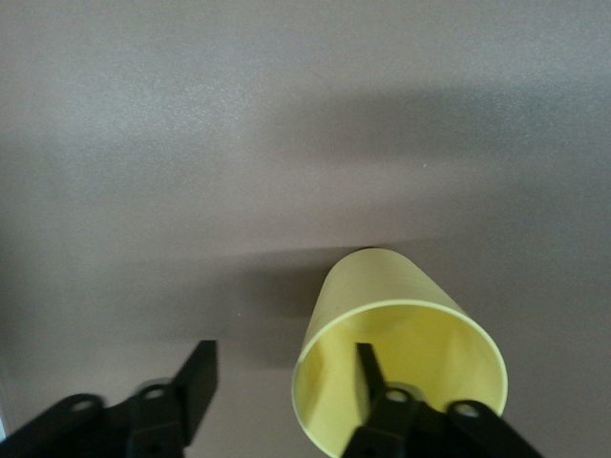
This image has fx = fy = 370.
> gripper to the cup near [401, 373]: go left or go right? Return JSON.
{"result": "right"}
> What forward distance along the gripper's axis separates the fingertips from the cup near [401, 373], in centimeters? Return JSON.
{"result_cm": 1.8}
